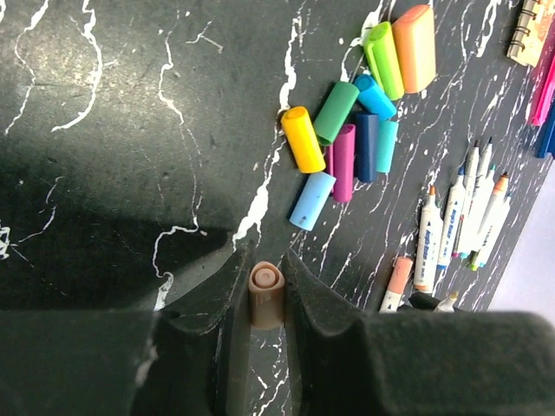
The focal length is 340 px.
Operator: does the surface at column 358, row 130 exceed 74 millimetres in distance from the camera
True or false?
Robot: true
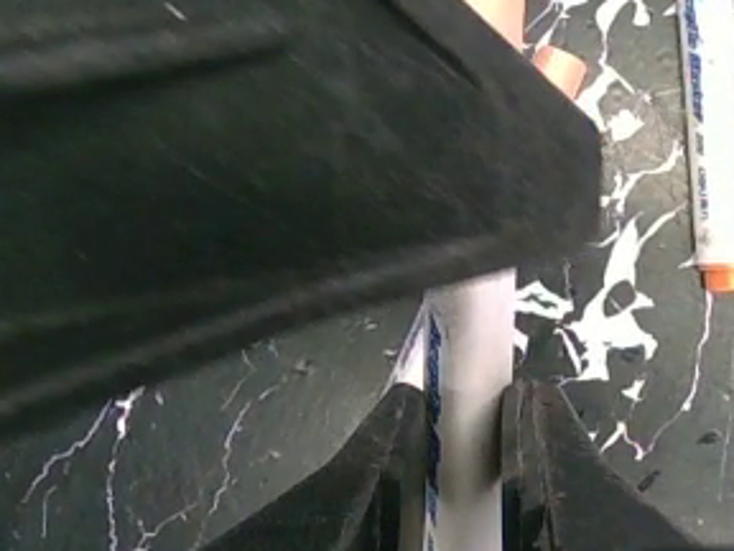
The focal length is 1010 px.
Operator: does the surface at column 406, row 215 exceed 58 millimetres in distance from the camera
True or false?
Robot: true
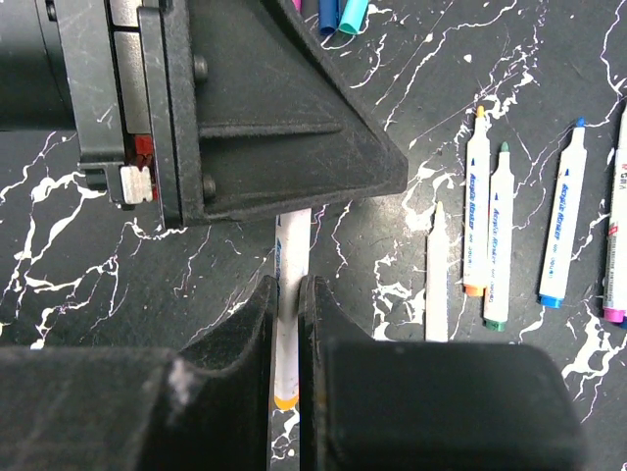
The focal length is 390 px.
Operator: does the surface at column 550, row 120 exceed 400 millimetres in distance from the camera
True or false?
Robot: false
